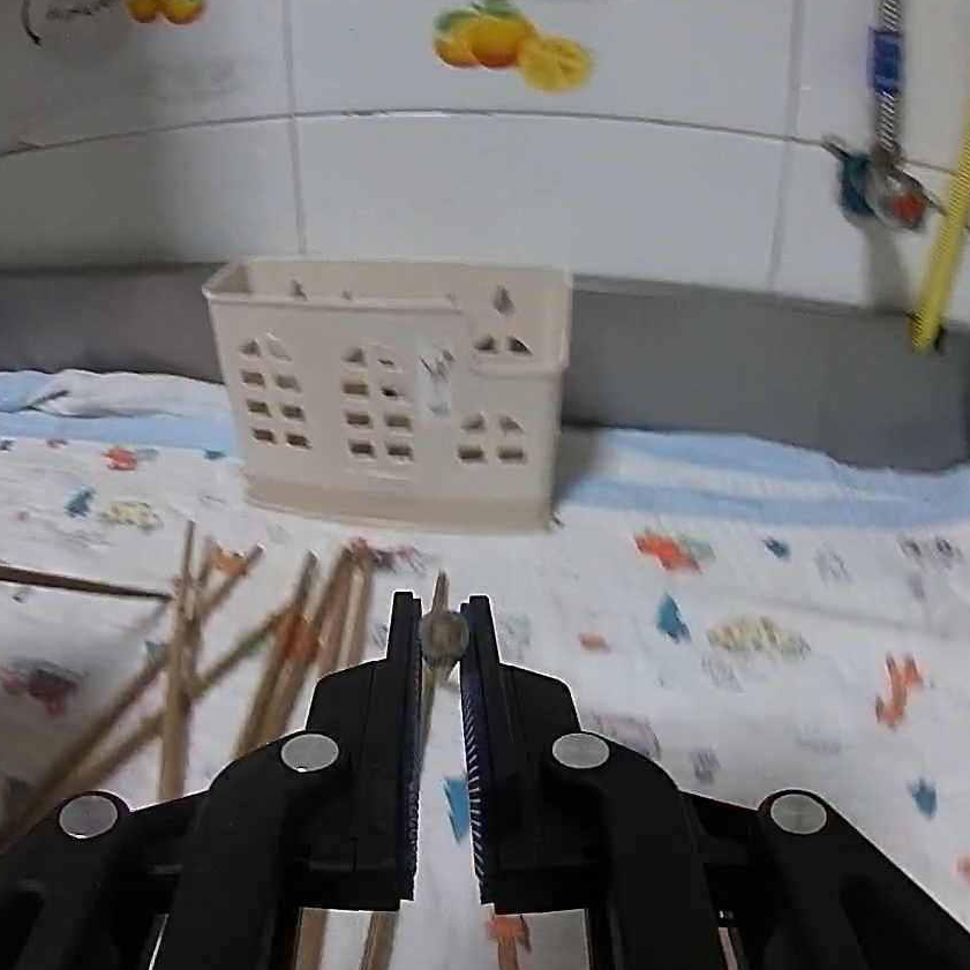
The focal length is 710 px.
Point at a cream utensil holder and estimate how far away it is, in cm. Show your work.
Location: (388, 405)
Opposite edges: (227, 387), (562, 401)
Span in pixels = sqrt((562 - 227)^2 + (401 - 387)^2) = 335 px
Real span ≈ 18.8 cm
Depth = focal length * real span / span in pixels = 710 * 18.8 / 335 = 39.8 cm
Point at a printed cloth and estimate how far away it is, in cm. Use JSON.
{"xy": [837, 636], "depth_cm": 32.2}
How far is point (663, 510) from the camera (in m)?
0.424
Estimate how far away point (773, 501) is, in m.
0.425
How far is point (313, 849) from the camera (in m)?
0.062
